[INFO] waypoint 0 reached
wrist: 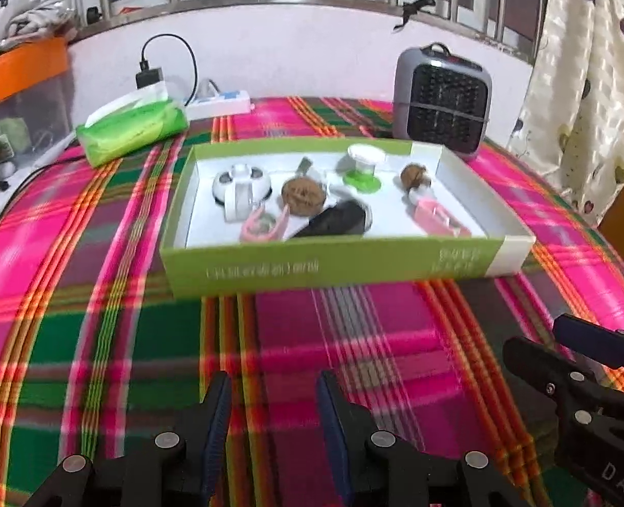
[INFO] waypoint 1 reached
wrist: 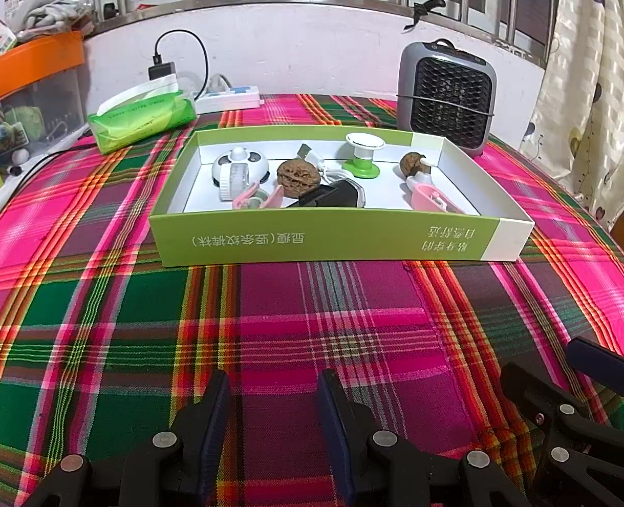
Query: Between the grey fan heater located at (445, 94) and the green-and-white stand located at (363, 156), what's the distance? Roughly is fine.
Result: Between the grey fan heater located at (445, 94) and the green-and-white stand located at (363, 156), the distance is 15 centimeters.
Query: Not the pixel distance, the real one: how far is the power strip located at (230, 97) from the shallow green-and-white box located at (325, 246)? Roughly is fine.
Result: Measured point to point, the power strip located at (230, 97) and the shallow green-and-white box located at (325, 246) are 38 centimeters apart.
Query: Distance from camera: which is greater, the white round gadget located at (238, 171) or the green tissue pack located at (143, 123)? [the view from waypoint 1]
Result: For the white round gadget located at (238, 171) versus the green tissue pack located at (143, 123), the deeper object is the green tissue pack.
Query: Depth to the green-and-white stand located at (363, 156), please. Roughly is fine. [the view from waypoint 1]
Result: The camera is separated from the green-and-white stand located at (363, 156) by 26 centimeters.
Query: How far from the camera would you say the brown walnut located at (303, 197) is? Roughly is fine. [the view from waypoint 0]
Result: The brown walnut located at (303, 197) is at a depth of 22 centimeters.
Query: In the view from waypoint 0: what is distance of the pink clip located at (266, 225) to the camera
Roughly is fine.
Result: Seen from the camera, the pink clip located at (266, 225) lies at a depth of 21 centimeters.
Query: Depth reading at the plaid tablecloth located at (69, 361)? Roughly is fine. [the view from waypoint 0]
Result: By my estimate, the plaid tablecloth located at (69, 361) is 13 centimeters from the camera.
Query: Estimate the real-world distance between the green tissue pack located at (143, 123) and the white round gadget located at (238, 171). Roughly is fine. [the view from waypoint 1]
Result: Between the green tissue pack located at (143, 123) and the white round gadget located at (238, 171), the distance is 22 centimeters.
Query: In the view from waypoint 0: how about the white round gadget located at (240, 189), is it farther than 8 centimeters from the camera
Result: Yes.
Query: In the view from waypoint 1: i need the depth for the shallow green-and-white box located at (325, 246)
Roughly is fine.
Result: The camera is separated from the shallow green-and-white box located at (325, 246) by 17 centimeters.
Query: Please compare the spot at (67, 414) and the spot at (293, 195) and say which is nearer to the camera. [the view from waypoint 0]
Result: Of the spot at (293, 195) and the spot at (67, 414), the one nearer the lens is the spot at (67, 414).
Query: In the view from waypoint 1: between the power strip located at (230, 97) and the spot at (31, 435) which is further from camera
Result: Checking the power strip located at (230, 97) against the spot at (31, 435), the farther from the camera turns out to be the power strip located at (230, 97).
